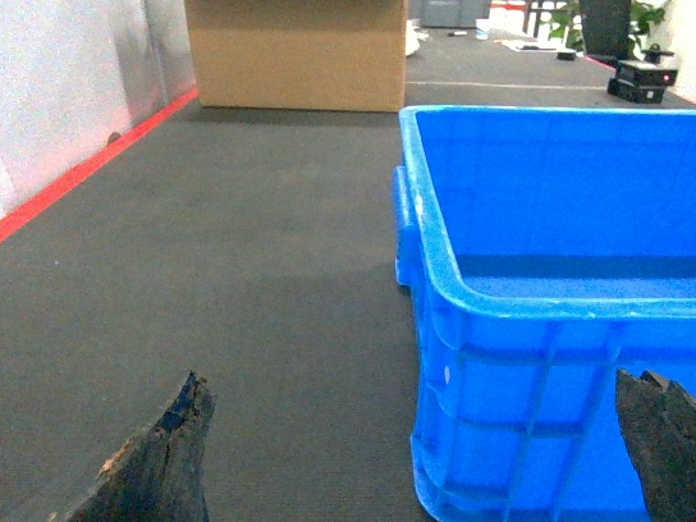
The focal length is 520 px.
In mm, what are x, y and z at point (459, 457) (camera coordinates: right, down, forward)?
(58, 102, 263)

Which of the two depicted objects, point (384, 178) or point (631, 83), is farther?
point (631, 83)

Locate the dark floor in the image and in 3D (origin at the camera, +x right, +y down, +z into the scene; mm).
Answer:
[211, 291], at (-135, 30, 523)

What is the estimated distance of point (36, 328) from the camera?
0.47 m

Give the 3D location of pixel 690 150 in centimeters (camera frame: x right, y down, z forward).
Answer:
(32.8, -10.7, 47.9)

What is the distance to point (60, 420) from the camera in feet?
1.24

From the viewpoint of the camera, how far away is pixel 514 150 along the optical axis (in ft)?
1.61

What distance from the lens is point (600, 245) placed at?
1.766 ft

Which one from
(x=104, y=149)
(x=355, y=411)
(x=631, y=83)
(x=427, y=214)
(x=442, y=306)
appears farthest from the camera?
(x=631, y=83)

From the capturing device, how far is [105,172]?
0.83 metres

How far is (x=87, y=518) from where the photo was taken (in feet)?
0.23

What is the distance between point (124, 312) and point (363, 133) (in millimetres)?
631

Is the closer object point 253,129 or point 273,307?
point 273,307

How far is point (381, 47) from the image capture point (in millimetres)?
1071

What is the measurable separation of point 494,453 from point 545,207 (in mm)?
329

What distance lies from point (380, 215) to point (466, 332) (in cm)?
47.4

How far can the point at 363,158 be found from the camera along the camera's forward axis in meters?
0.88

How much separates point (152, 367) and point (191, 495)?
1.179 feet
